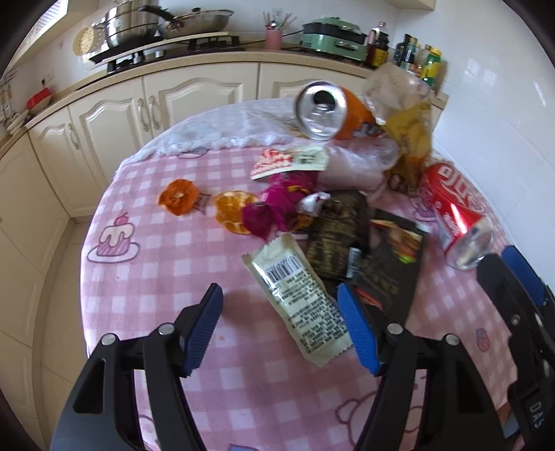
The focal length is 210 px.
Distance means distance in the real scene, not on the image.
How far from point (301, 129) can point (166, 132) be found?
195 millimetres

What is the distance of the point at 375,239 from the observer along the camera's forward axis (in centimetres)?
14.8

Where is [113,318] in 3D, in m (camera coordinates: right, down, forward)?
(-0.106, 0.056, 0.097)

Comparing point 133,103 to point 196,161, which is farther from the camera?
point 133,103

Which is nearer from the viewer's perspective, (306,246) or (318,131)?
(306,246)

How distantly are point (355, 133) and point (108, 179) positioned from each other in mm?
1085

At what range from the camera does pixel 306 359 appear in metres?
0.101

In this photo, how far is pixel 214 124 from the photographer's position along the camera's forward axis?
0.864ft

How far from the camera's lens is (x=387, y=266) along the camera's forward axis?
129mm

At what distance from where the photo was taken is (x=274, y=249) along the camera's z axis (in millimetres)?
139

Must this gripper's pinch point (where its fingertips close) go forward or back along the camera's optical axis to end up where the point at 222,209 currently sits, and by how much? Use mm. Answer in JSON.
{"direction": "forward", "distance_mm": 22}

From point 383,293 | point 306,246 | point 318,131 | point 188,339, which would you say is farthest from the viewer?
point 318,131

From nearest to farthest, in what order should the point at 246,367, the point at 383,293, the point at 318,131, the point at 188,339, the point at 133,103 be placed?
the point at 188,339 → the point at 246,367 → the point at 383,293 → the point at 318,131 → the point at 133,103

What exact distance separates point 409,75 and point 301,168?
170 mm

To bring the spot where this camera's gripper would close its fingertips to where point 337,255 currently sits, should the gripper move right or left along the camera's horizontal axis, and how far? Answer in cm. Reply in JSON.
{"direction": "right", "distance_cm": 3.9}

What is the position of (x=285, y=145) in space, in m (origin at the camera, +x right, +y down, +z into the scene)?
(0.007, -0.102, 0.239)

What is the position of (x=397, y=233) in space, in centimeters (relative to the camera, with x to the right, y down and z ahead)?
(9.0, 0.1, 14.5)

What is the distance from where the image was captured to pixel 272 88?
602 millimetres

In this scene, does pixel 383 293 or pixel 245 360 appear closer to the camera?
pixel 245 360

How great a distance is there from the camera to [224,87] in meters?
0.576

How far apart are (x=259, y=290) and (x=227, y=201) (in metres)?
0.072

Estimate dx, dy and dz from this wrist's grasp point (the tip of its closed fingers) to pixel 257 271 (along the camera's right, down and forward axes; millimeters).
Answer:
(-13, -10, 2)

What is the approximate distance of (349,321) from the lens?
0.310 ft

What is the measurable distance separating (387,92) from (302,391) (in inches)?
9.53

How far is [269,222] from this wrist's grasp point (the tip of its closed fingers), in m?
0.041

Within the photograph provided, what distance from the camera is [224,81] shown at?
56.0 centimetres

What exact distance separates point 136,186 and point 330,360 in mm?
220
